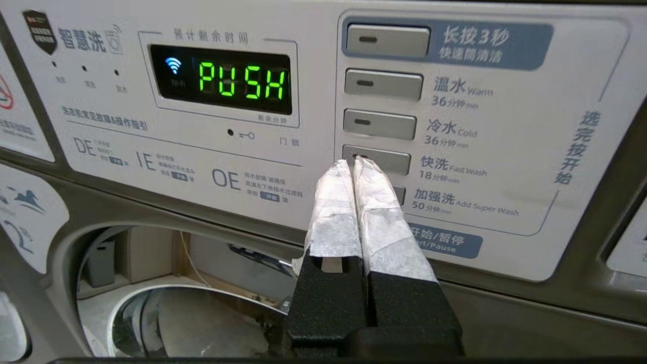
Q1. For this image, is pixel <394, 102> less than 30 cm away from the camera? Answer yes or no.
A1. yes

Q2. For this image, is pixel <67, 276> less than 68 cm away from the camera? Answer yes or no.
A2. yes

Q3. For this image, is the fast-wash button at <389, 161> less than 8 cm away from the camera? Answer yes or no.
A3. no

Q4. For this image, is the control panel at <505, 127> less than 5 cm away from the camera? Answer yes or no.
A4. no

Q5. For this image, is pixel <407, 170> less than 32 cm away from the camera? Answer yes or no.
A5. yes

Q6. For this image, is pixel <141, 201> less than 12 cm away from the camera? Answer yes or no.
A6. no

